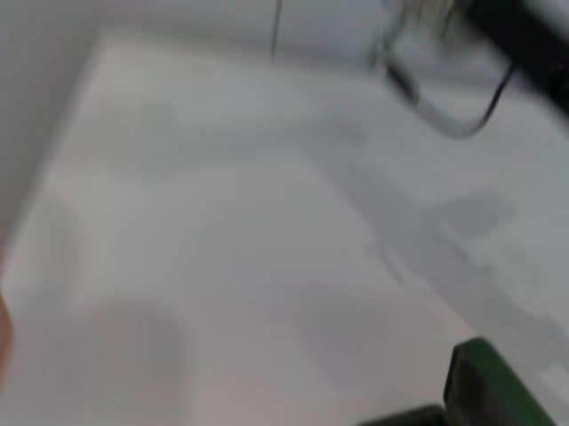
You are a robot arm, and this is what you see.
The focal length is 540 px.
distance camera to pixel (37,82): 0.59 m
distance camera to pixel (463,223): 0.51 m
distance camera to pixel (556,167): 0.63 m
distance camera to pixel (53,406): 0.31 m
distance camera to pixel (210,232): 0.44 m
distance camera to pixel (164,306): 0.38 m
